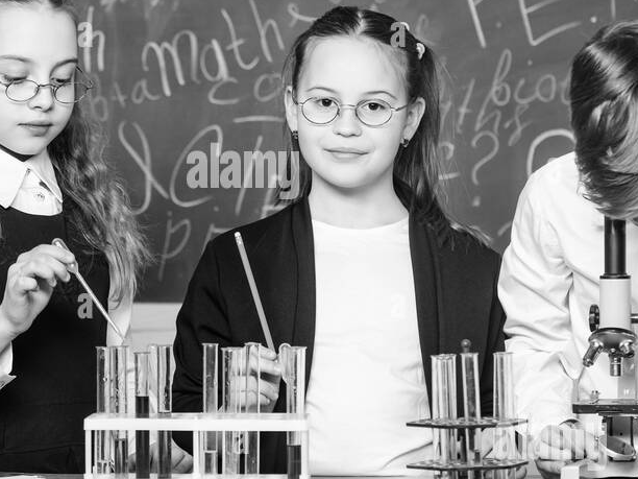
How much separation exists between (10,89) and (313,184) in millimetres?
538

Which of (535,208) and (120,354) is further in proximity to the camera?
(535,208)

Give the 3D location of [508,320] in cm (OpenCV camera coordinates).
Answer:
(31, 13, 247)

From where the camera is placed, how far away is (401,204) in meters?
2.59

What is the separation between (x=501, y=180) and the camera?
3.54m

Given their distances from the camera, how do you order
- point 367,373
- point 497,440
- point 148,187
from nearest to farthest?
point 497,440 → point 367,373 → point 148,187

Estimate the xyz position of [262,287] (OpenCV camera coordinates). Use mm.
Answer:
(-95, 80, 2511)

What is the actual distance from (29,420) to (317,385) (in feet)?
1.59

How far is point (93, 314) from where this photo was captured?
261cm

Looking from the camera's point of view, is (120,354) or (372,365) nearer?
(120,354)

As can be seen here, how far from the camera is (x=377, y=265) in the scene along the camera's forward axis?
2532mm

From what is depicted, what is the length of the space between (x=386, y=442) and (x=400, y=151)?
517 mm

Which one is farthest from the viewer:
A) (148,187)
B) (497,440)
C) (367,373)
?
(148,187)

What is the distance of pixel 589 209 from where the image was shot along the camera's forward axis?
2.47m

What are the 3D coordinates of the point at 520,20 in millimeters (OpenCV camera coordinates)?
(467, -508, 3530)

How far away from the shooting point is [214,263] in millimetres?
2546

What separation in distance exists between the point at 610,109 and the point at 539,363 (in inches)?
16.3

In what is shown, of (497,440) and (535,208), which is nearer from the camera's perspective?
(497,440)

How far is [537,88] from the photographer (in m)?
3.54

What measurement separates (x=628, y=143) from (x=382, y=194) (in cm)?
48

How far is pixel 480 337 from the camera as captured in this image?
8.24 feet

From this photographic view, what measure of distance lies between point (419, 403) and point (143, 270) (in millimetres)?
1193

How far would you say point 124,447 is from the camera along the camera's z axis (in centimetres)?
204
